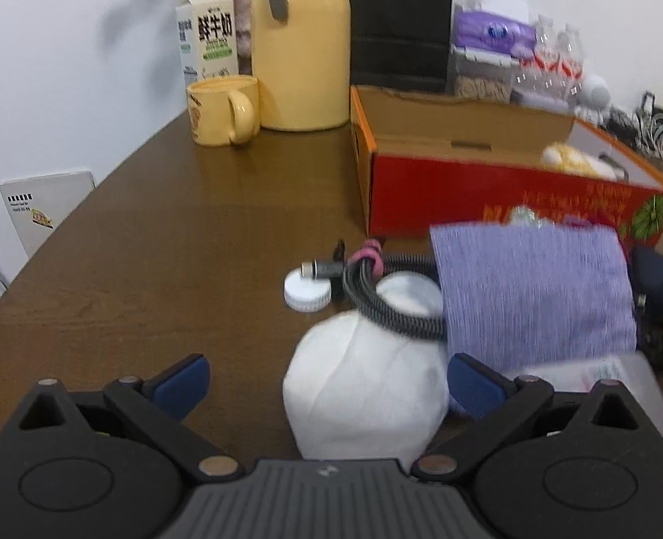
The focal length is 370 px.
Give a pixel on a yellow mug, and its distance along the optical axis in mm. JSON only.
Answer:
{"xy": [221, 110], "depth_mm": 412}

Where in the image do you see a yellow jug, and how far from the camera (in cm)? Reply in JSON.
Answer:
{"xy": [301, 45], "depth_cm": 40.9}

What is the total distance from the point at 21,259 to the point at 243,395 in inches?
51.68

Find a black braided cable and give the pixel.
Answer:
(382, 301)

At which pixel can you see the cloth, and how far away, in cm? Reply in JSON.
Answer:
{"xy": [532, 291], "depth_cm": 17.7}

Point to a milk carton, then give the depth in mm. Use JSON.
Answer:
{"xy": [207, 37], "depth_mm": 461}

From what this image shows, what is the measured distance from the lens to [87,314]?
218 mm

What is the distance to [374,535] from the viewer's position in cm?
4.4

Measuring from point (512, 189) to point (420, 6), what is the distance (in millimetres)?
422

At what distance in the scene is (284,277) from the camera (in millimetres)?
251

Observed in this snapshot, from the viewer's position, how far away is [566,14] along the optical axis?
1.705 ft

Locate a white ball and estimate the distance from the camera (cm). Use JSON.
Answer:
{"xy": [367, 396], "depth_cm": 16.1}

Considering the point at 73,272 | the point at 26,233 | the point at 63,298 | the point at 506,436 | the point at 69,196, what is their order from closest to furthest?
the point at 506,436 → the point at 63,298 → the point at 73,272 → the point at 69,196 → the point at 26,233

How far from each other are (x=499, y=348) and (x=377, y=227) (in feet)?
0.456

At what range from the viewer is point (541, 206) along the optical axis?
260mm

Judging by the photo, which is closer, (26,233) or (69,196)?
(69,196)

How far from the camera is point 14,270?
101.2 centimetres

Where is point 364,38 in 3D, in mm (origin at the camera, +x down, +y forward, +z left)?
(-373, 523, -54)

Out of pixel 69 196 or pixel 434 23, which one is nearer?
pixel 434 23

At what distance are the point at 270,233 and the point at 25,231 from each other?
1.113 metres

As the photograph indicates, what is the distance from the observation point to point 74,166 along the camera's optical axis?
2.554ft

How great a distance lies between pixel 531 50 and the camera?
46.5 cm

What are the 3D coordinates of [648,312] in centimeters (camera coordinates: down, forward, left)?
(3.2, 19.6, -22.8)
